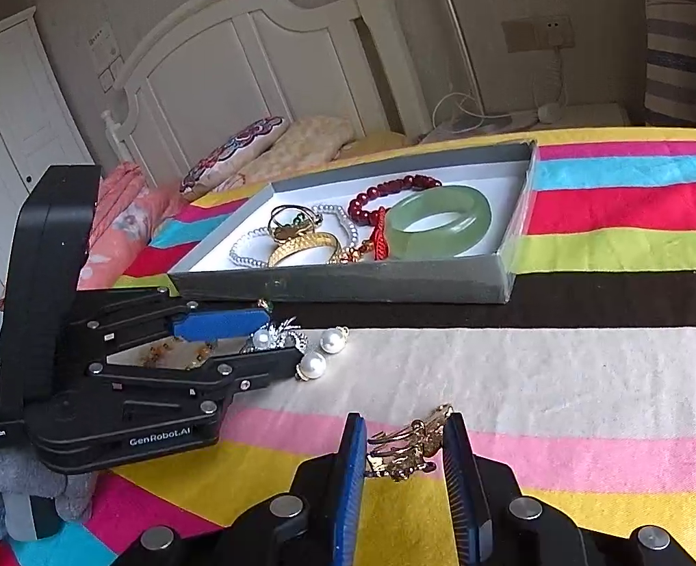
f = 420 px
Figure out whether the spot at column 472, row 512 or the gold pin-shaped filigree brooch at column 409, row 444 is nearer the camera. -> the spot at column 472, row 512
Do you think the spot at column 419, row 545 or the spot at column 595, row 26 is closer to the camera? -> the spot at column 419, row 545
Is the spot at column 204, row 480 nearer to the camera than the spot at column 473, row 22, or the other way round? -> the spot at column 204, row 480
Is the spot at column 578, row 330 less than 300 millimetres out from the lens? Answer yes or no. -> yes
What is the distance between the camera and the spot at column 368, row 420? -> around 185 millimetres
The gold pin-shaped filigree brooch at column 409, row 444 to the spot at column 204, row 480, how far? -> around 129 millimetres
